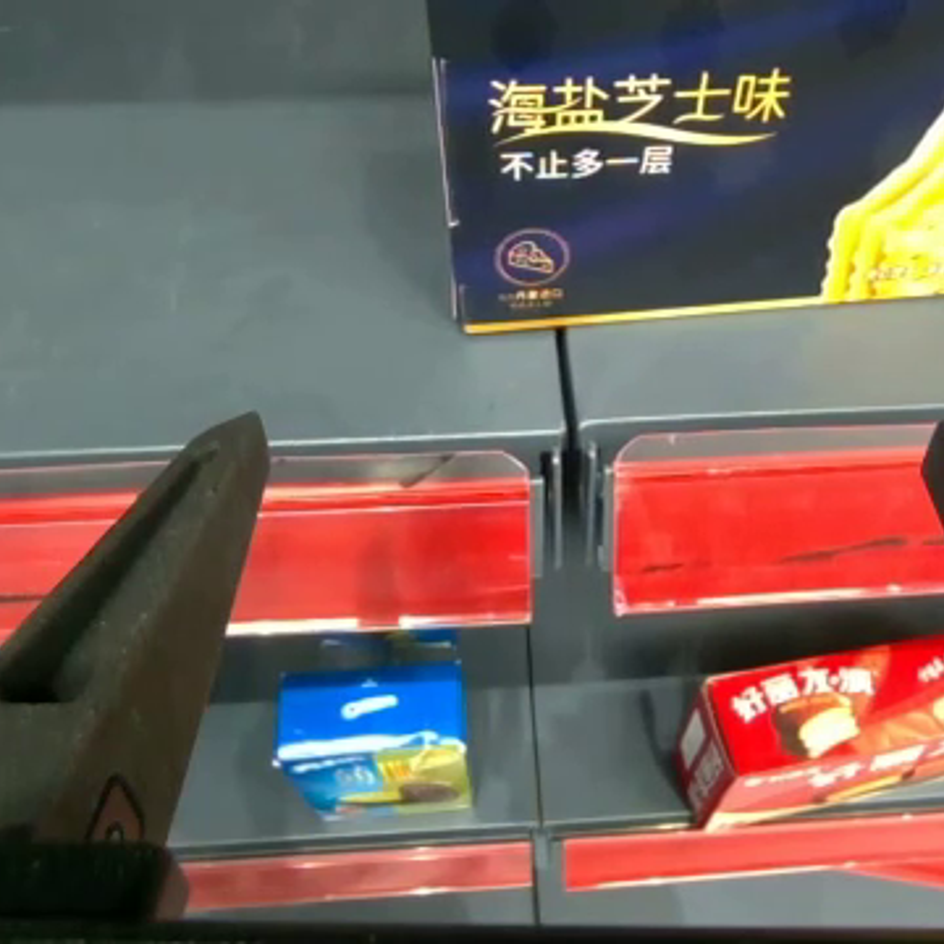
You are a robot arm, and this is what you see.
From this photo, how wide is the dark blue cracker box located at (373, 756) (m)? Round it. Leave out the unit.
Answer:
0.10
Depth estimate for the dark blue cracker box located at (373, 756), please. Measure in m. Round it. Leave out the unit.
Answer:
0.44
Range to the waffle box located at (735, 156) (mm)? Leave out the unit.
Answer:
176
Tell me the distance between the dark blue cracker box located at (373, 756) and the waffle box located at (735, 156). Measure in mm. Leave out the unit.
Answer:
359
